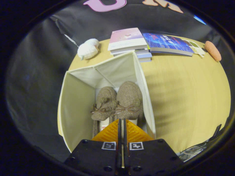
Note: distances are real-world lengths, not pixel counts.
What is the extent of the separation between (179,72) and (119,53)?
0.266 meters

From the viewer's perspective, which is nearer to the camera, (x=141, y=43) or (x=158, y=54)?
(x=141, y=43)

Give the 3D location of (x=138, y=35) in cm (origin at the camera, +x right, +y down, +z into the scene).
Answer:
(8.6, -27.9, 28.4)

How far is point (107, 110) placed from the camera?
21.1 centimetres

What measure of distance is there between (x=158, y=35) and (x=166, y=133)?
52.2 cm

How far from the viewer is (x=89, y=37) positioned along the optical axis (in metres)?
0.602

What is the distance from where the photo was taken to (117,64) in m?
0.169

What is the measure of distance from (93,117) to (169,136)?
250 millimetres

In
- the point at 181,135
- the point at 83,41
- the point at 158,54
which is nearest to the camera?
the point at 181,135

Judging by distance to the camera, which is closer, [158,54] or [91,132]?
[91,132]

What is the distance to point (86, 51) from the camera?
1.270 ft

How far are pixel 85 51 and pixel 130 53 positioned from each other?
363 mm

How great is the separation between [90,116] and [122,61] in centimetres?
22.7

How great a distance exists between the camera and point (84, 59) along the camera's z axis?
19.00 inches

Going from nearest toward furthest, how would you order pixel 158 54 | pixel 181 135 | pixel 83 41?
pixel 181 135 < pixel 158 54 < pixel 83 41

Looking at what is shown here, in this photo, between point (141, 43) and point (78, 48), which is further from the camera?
point (78, 48)

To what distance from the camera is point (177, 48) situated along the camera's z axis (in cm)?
24.3

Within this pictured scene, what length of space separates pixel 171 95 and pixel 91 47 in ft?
1.546

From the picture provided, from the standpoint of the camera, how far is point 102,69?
181 mm

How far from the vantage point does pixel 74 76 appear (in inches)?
8.56

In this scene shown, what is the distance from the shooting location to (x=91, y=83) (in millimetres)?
263

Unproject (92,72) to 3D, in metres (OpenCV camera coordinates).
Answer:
(-0.063, -0.045, 0.191)

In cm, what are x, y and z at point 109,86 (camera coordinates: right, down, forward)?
(-2.9, -0.7, 27.2)
